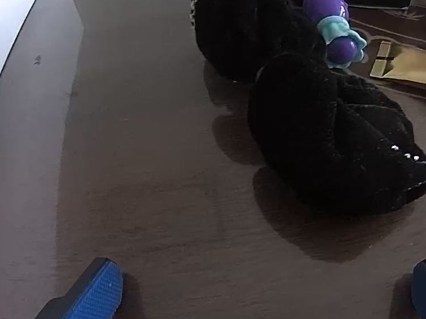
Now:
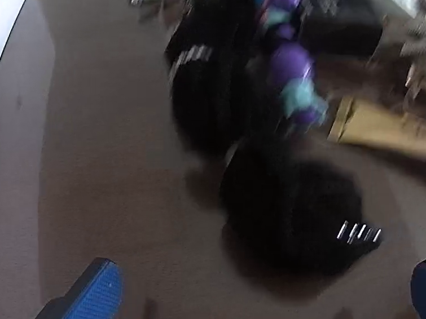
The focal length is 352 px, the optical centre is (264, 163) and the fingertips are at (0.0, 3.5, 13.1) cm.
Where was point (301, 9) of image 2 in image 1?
out of view
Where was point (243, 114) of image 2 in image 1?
[272, 39]
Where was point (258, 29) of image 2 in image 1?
out of view
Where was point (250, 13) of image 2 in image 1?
out of view
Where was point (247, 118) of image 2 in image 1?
[276, 41]
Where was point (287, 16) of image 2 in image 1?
out of view
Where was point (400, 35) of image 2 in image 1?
out of view
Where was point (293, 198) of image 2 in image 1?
[334, 106]
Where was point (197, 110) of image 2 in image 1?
[222, 39]
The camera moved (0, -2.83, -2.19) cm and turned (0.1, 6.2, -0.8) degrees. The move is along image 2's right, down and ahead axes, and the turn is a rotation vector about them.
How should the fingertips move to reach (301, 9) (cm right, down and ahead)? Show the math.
In image 1: out of view, so can't triangulate
Depth ≈ 21.1 cm
Right of the camera ≈ 2.4 cm
Down from the camera ≈ -10.0 cm
Offset = (right, down, depth) - fingertips = (2.4, -10.0, 21.1) - (0.0, 3.5, 13.1) = (2.4, -13.5, 8.0) cm
Between the fingers? no
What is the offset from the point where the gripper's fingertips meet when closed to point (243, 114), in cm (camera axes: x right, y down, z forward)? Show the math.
In image 1: (272, 39)
Lens distortion: small
With the camera's turn undone = (272, 39) rotated by (-0.1, -6.2, 0.8) degrees = (236, 39)
Disparity in y = 39 - 114 = -75 px
Pixels from centre = 39 - 163 = -124 px
Depth = (focal length * move down - pixels from centre * move ahead) / disparity = (352 * (-2.83) - (-124) * (-2.19)) / (-75) = (-996.16 - 271.56) / (-75) = -1267.72 / (-75) = 16.9 cm
Right of the camera = (x - centre x) * depth / focal length = (243 - 264) * 16.9 / 352 = -1.0 cm
Down from the camera = (y - centre y) * depth / focal length = (114 - 163) * 16.9 / 352 = -2.4 cm
Offset = (right, down, depth) - fingertips = (-1.0, -2.4, 16.9) - (0.0, 3.5, 13.1) = (-1.0, -5.9, 3.8) cm
Between the fingers? no
